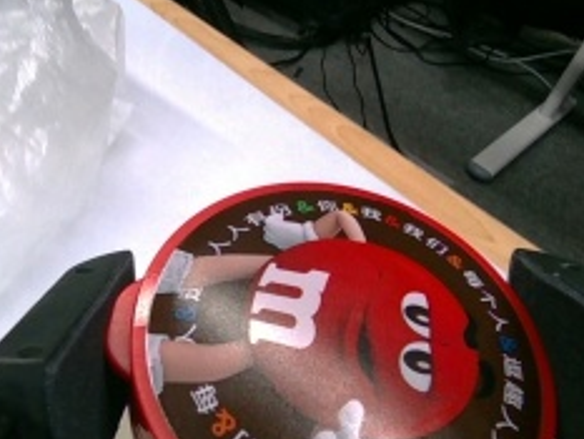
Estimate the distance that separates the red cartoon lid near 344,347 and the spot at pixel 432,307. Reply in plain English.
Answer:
The actual distance between the red cartoon lid near 344,347 and the spot at pixel 432,307 is close to 0.015 m.
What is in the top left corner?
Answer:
It is a crinkled, translucent white plastic bag.
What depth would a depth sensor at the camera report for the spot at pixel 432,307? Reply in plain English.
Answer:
The distance between the lens and the spot at pixel 432,307 is 0.075 m.
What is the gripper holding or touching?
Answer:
A round M&M's tin or container
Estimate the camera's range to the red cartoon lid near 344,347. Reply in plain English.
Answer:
From where the picture was taken, the red cartoon lid near 344,347 is about 0.069 m away.
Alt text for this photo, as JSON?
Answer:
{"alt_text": "A round red and brown item with a red M&M's character and Chinese text, between two black gripper fingers over a white-covered table."}
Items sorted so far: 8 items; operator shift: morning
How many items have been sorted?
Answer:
8 items
